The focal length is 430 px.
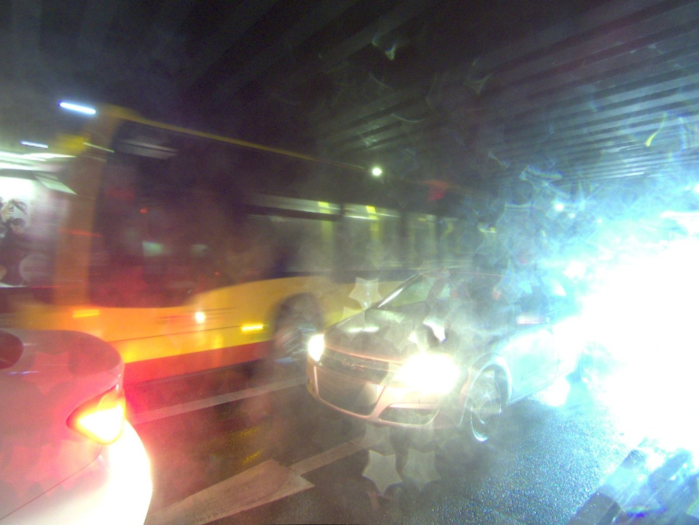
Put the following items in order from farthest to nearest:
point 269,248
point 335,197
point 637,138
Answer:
point 637,138 → point 335,197 → point 269,248

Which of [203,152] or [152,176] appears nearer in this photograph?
[152,176]

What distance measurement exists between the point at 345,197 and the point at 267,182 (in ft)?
4.63

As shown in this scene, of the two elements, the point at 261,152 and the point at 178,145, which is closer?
the point at 178,145

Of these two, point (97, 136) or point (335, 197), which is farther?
point (335, 197)

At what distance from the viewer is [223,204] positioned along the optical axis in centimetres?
494

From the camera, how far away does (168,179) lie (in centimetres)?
432

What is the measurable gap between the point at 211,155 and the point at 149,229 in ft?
3.43

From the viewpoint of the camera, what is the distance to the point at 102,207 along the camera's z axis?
3.88 metres

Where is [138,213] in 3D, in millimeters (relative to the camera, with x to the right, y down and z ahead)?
(-2037, -452, 4032)

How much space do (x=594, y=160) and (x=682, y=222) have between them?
73.0m

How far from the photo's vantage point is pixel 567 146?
15.4m

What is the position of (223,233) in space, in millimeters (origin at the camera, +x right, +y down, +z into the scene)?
(-1445, -313, 4876)

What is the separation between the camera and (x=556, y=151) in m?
16.1

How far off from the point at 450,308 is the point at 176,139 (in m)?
3.65

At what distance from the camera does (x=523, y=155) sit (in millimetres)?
16792

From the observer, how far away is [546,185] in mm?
23755

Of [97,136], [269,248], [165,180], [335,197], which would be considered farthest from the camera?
[335,197]

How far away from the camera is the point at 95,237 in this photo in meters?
3.84

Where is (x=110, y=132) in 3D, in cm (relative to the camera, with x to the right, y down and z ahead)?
(-226, -118, 391)

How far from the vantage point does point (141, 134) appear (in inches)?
160

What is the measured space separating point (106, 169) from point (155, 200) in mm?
511

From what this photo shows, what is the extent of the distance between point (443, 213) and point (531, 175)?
1490cm
